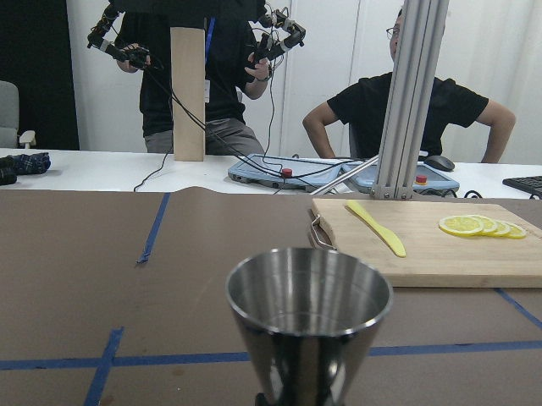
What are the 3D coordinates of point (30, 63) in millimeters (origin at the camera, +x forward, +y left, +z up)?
(2103, 1291, 765)

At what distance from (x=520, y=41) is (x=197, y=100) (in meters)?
2.138

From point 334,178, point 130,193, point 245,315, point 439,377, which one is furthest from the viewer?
point 334,178

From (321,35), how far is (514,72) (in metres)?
1.195

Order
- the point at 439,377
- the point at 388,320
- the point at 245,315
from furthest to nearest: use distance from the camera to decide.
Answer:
the point at 388,320, the point at 439,377, the point at 245,315

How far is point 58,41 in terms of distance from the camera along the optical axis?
209.9 centimetres

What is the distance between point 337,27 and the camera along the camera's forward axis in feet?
7.886

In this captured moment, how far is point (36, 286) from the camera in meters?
0.398

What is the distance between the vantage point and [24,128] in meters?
2.206

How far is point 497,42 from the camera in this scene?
2451mm

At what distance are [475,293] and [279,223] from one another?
0.880 feet

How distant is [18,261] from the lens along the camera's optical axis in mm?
439

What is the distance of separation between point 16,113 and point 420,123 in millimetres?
2191

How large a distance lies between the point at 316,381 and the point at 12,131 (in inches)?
94.71

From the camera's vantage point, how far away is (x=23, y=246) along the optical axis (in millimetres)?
472

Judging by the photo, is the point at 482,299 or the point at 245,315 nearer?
the point at 245,315

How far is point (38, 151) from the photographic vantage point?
1265 millimetres

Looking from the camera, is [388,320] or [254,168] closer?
[388,320]

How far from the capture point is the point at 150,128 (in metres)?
1.584

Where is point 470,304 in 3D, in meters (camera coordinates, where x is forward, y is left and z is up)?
(0.415, -0.210, -0.105)

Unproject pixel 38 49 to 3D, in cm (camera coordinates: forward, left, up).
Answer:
(208.9, 124.2, 83.2)

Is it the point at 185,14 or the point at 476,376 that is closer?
the point at 476,376

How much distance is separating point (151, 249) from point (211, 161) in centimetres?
81.2
